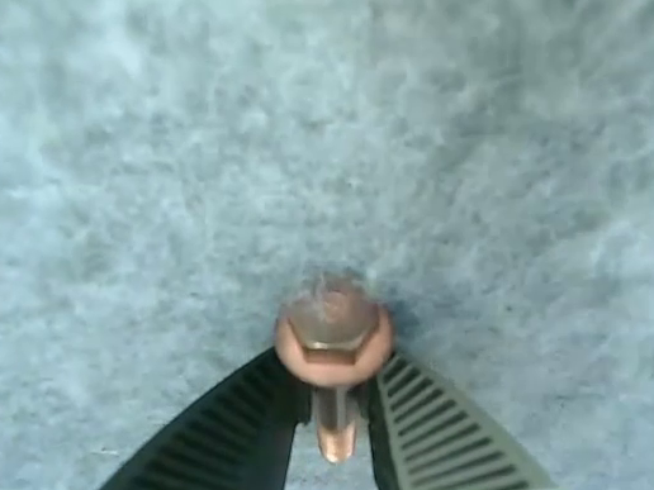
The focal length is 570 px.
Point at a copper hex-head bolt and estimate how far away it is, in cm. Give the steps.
Pixel: (335, 332)
Endpoints: (304, 380), (392, 341)
Apparent size = sqrt((392 - 304)**2 + (380 - 341)**2) = 96 px
True size ~ 1.8 cm
Depth = focal length * true size / apparent size = 570 * 1.8 / 96 = 10.7 cm
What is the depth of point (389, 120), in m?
0.08
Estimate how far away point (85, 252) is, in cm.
9.9
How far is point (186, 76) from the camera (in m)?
0.07
